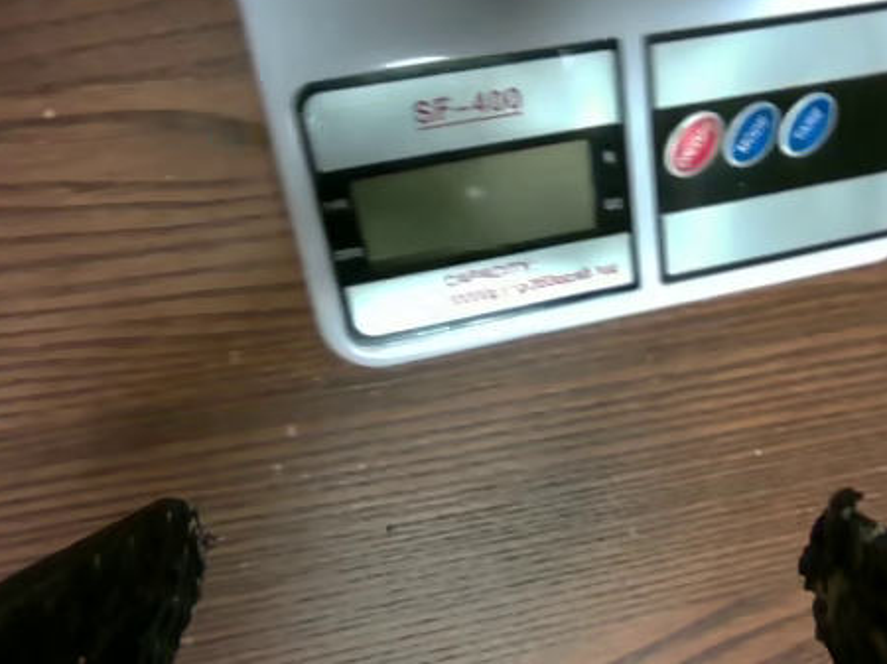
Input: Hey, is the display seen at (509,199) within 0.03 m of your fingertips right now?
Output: no
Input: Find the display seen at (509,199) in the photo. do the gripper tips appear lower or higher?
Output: lower
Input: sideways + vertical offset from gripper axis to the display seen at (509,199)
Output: left by 0.1 cm, then up by 3.2 cm
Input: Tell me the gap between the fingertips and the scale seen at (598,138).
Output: approx. 8.7 cm
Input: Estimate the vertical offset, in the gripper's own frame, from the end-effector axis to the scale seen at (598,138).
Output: up by 4.4 cm
